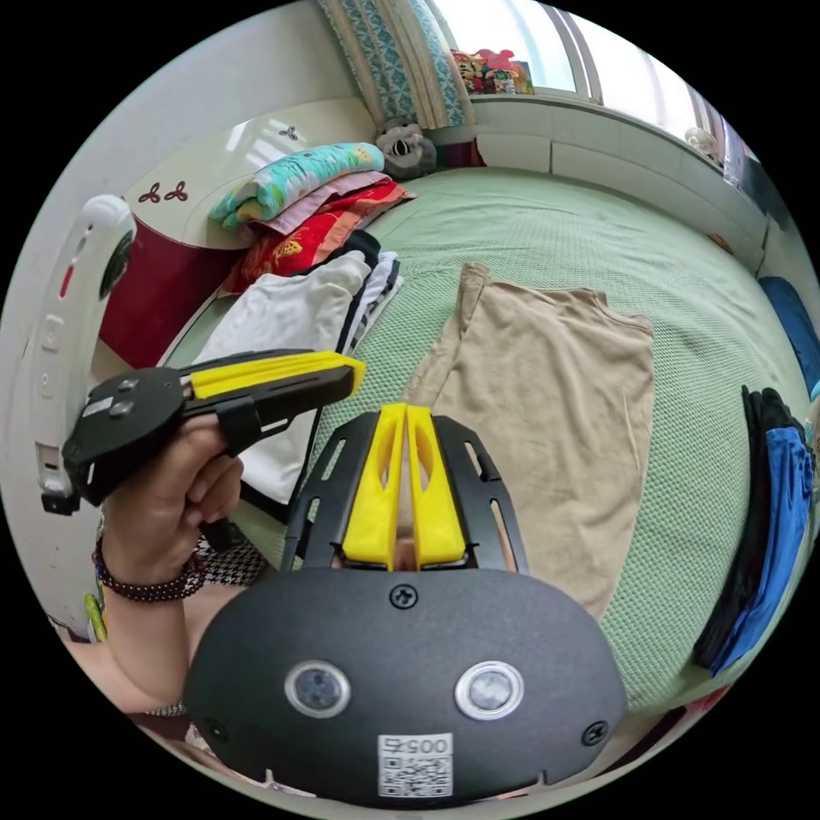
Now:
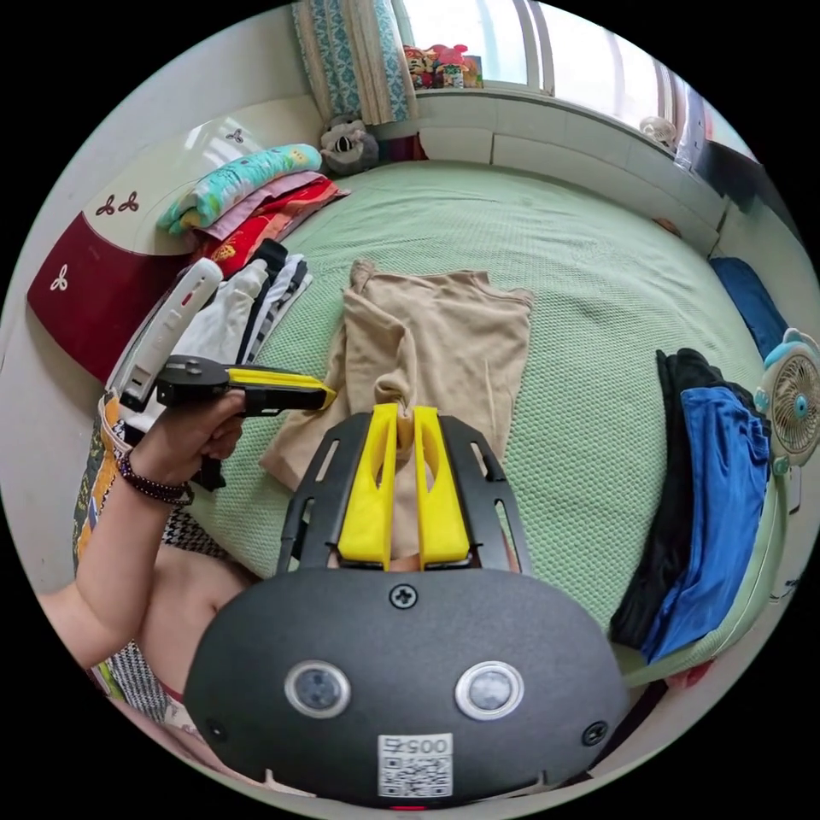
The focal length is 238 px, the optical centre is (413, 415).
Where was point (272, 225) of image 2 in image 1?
[340, 223]
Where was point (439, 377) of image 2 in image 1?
[582, 409]
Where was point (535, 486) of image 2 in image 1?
[662, 526]
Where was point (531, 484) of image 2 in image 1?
[659, 525]
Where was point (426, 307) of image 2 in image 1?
[556, 325]
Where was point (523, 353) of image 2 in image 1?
[651, 386]
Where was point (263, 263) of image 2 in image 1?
[361, 255]
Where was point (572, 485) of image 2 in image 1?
[688, 524]
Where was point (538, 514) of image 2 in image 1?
[661, 554]
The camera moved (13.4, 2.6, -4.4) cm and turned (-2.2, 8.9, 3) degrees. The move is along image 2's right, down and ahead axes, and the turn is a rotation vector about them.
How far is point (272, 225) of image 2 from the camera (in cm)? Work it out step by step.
In image 1: (340, 223)
Lens distortion: too large to triangulate
Estimated depth ≈ 60.3 cm
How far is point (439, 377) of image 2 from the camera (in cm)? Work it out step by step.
In image 1: (582, 409)
Lens distortion: too large to triangulate
Estimated depth ≈ 33.2 cm
